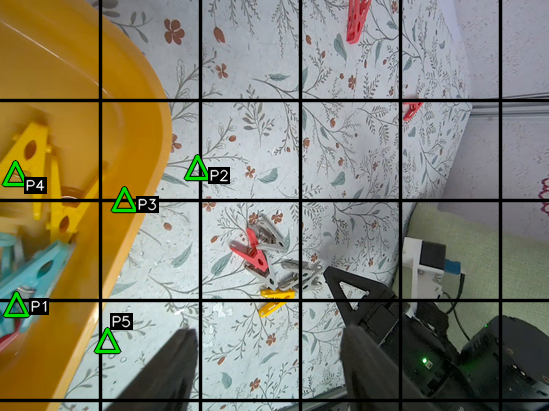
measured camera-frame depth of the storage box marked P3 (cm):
16
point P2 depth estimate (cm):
23
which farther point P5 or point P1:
point P5
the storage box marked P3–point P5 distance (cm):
13
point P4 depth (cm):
15
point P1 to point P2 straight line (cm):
15
